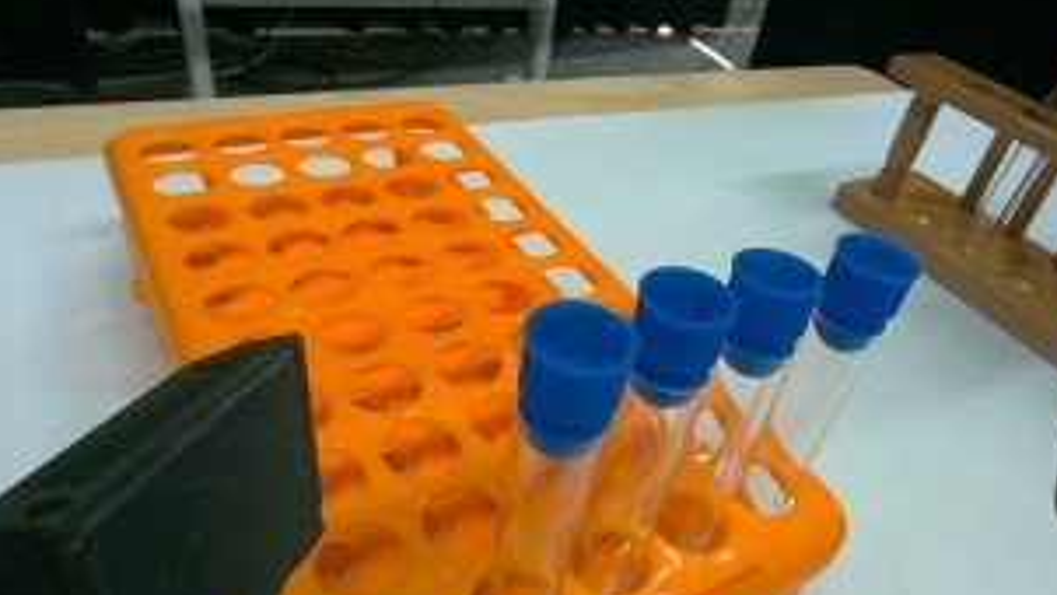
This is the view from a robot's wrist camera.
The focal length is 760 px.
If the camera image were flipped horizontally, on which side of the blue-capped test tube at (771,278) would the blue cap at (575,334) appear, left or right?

right

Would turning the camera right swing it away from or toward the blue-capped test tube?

toward

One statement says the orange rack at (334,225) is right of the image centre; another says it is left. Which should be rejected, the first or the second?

the first

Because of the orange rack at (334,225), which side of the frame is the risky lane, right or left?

left

